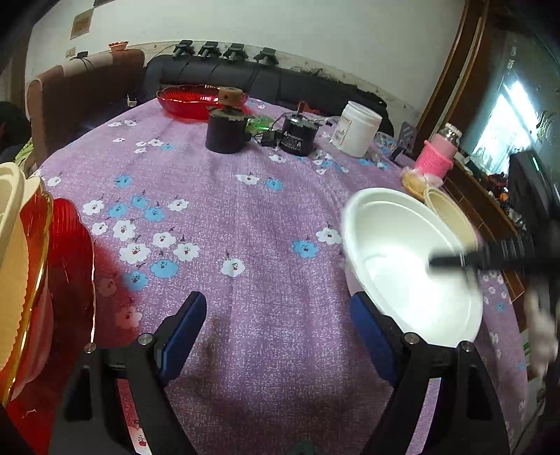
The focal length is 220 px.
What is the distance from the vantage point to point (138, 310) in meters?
0.11

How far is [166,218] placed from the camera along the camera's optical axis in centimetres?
17.0

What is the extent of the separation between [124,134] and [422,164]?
1.934ft

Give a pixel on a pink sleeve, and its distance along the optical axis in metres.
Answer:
(438, 156), 0.351 metres

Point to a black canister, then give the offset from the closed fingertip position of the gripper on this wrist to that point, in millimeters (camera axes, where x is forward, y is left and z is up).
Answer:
(298, 135), offset (175, -30, 190)

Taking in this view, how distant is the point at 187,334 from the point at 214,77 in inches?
54.22

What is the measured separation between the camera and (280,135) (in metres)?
0.33

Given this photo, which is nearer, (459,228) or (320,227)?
(320,227)

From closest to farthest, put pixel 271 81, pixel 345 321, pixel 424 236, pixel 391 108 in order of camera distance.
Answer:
pixel 345 321 < pixel 424 236 < pixel 271 81 < pixel 391 108

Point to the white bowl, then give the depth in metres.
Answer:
[402,262], 0.175 metres

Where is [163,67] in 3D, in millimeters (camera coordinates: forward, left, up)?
(897, 730, 1069)

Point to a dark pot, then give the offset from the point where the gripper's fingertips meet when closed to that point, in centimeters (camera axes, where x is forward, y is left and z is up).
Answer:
(226, 131), offset (12.3, 6.9, 17.2)

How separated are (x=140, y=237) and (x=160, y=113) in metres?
0.33

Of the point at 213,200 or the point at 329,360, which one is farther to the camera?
the point at 213,200

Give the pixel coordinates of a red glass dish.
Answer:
(193, 100)

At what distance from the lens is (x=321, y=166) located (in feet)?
1.03

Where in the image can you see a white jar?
[357, 128]

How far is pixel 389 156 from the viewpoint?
487 mm

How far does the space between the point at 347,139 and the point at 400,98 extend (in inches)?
57.73

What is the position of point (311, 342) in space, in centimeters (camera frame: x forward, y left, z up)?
(13.3, -2.2, -7.3)

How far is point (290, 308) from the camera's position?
0.488 ft

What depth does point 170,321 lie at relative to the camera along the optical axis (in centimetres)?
8.0

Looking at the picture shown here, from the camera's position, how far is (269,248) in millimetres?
181
